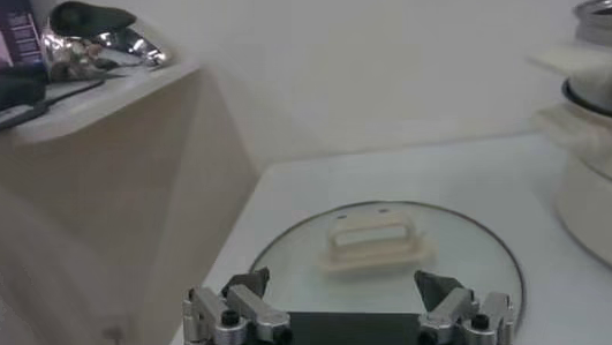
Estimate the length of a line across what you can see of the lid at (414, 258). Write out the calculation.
Actual size ≈ 27.6 cm
Edges: (262, 253), (517, 262)
Size in the image = √((517 − 262)² + (262 − 253)²) = 255 px
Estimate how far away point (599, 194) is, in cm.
33.3
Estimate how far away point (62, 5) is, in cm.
54.8
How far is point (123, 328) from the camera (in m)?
0.959
